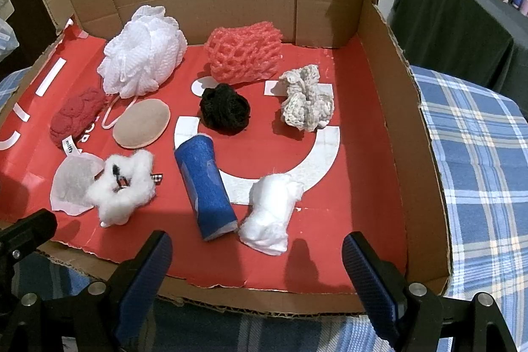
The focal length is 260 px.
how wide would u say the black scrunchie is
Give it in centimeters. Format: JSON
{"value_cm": 3.9}
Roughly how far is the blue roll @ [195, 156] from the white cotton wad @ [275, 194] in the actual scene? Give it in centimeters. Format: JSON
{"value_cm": 6.4}
